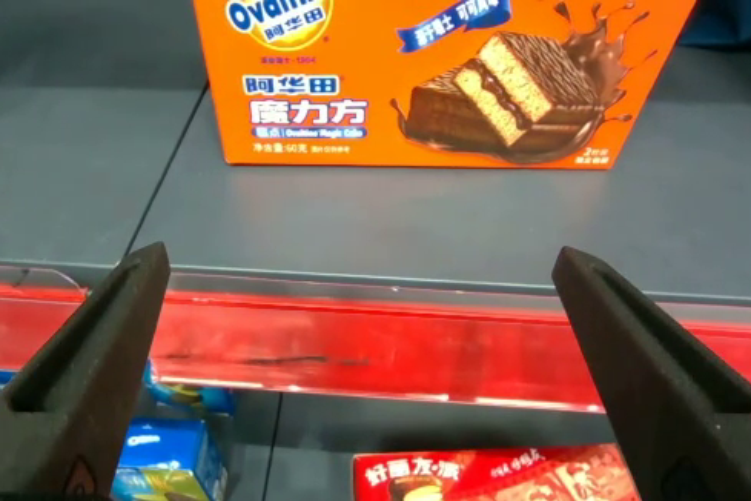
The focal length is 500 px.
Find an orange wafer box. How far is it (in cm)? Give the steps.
Location: (435, 83)
Edge pixels: (211, 84), (653, 84)
Apparent size = 653 - 211 = 442 px
True size: about 18.7 cm
Distance from the camera = focal length * true size / apparent size = 500 * 18.7 / 442 = 21.2 cm
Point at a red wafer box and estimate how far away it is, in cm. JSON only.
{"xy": [527, 494], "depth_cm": 44.9}
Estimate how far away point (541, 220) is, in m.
0.223
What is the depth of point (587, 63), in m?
0.204
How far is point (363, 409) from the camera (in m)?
0.609
